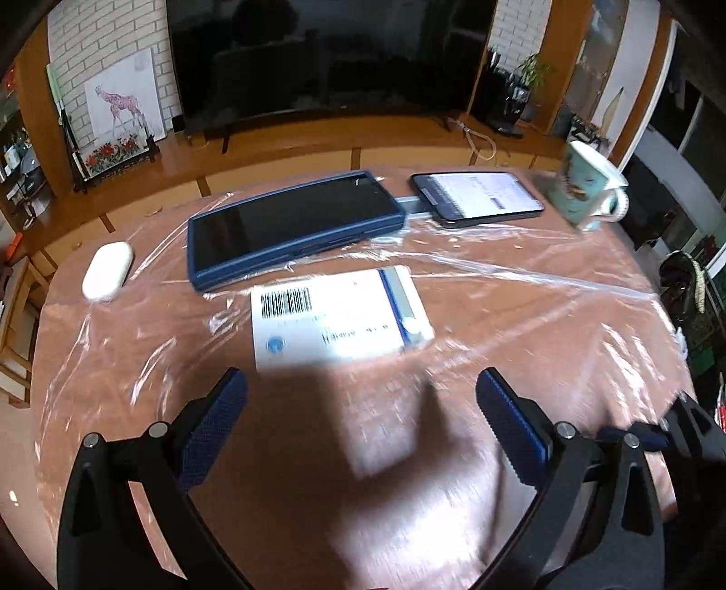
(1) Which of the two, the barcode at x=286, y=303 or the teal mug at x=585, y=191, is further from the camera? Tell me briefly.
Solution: The teal mug is the farther one.
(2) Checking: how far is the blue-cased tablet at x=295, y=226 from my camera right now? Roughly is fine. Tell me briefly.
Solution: It's about 18 cm away.
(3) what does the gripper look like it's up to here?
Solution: it seems to be reaching for something on the table, maybe the white box.
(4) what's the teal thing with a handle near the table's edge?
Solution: a mug
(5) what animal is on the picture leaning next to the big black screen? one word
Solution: giraffe
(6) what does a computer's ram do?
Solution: holds data for short-term use
